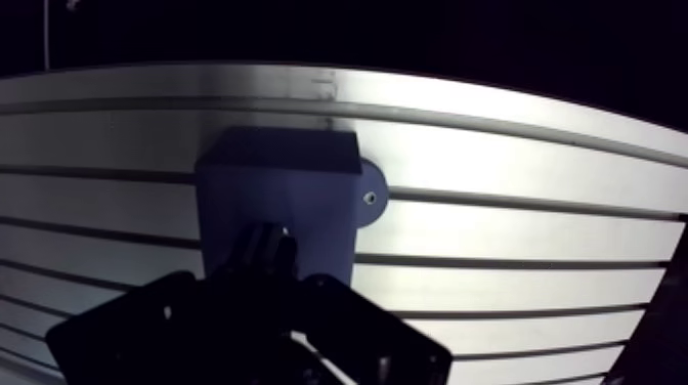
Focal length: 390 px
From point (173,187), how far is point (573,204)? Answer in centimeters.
28.4 cm.

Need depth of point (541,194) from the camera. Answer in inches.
9.6 in.

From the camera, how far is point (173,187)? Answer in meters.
0.244 m.

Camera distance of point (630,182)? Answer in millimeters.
238 mm.

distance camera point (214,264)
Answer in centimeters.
18.3 cm.

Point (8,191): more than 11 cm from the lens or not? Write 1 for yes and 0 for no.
1

